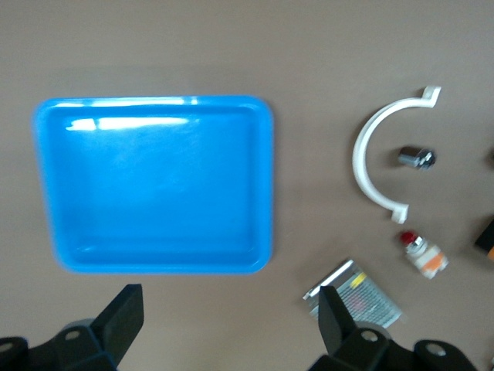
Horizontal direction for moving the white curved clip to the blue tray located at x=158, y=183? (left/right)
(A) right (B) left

B

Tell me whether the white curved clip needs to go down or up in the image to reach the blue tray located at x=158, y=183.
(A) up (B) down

B

